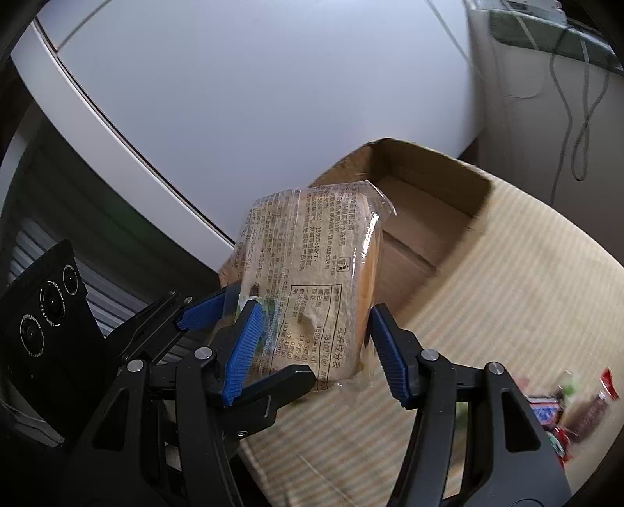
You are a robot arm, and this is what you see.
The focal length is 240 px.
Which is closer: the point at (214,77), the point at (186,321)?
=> the point at (186,321)
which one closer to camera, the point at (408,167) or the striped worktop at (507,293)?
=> the striped worktop at (507,293)
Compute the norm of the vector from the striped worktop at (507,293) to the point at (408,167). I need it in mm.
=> 178 mm
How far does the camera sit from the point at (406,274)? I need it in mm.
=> 213 mm
